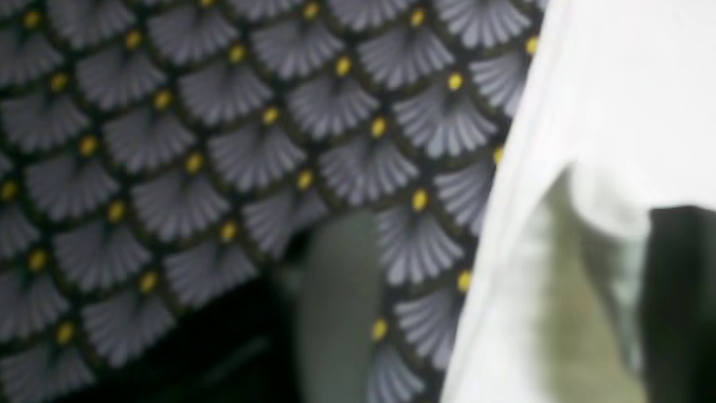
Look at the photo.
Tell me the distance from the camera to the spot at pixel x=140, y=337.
~211 mm
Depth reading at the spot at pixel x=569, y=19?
~201 mm
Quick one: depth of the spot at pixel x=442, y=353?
~176 mm
